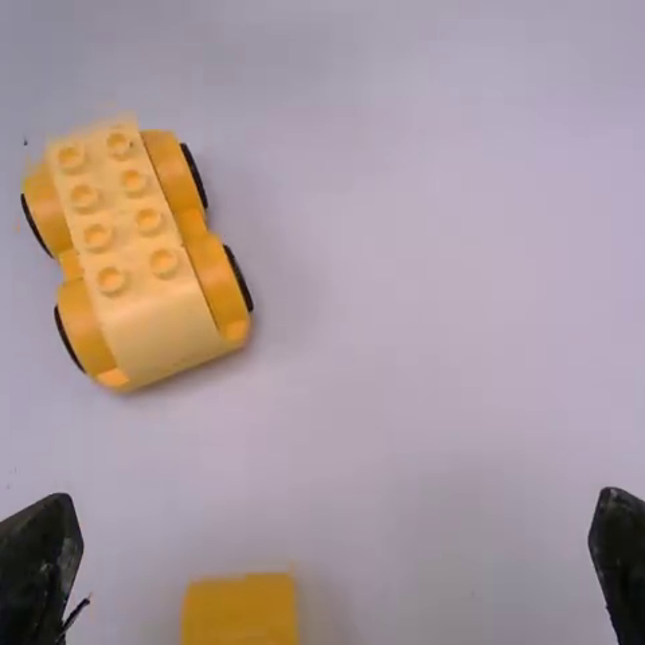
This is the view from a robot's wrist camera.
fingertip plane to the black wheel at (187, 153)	0.13m.
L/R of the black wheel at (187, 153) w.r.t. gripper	Left.
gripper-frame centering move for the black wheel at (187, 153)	Left 0.05m and up 0.05m.
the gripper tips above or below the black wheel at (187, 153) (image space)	Below.
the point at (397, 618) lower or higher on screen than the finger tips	Lower.
